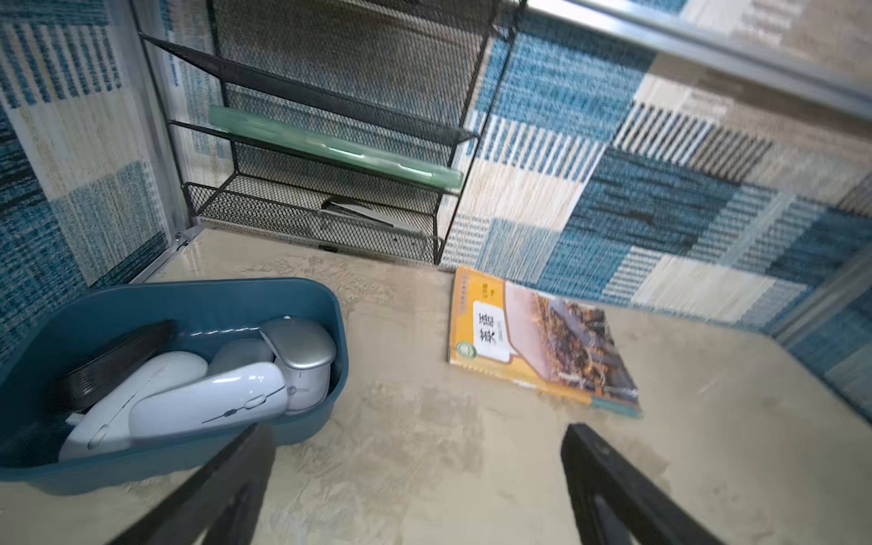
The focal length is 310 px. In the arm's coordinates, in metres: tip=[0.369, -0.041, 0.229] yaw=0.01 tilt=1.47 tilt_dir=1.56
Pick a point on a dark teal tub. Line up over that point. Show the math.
Dark teal tub: pixel (188, 288)
Spot straight below the gripper: below the picture
Gap right in the picture ≈ -0.222 m
Gap up in the picture ≈ 0.205 m
Picture right, in the arm's axes = (cos(yaw), sin(yaw)) = (cos(0.01), sin(0.01)) = (1.000, 0.010)
Picture up, in the arm's axes = (-sin(yaw), cos(yaw)) = (-0.010, 1.000)
Move = gap right × picture right + gap up × picture up = -0.222 × (1.000, 0.010) + 0.205 × (-0.010, 1.000) = (-0.224, 0.203) m
New position = tip + move = (0.369, -0.041) + (-0.224, 0.203) = (0.145, 0.162) m
Distance to move = √((-0.224)² + 0.203²) = 0.302 m
Lined up already (within 0.02 m)? 0.302 ≥ 0.02, so no
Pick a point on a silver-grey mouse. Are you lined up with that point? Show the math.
Silver-grey mouse: pixel (299, 349)
Spot straight below the gripper: below the picture
Gap right in the picture ≈ -0.089 m
Gap up in the picture ≈ 0.154 m
Picture right, in the arm's axes = (cos(yaw), sin(yaw)) = (cos(0.01), sin(0.01)) = (1.000, 0.010)
Picture up, in the arm's axes = (-sin(yaw), cos(yaw)) = (-0.010, 1.000)
Move = gap right × picture right + gap up × picture up = -0.089 × (1.000, 0.010) + 0.154 × (-0.010, 1.000) = (-0.091, 0.153) m
New position = tip + move = (0.369, -0.041) + (-0.091, 0.153) = (0.278, 0.112) m
Distance to move = √((-0.091)² + 0.153²) = 0.178 m
Lined up (within 0.02 m)? 0.178 ≥ 0.02, so no
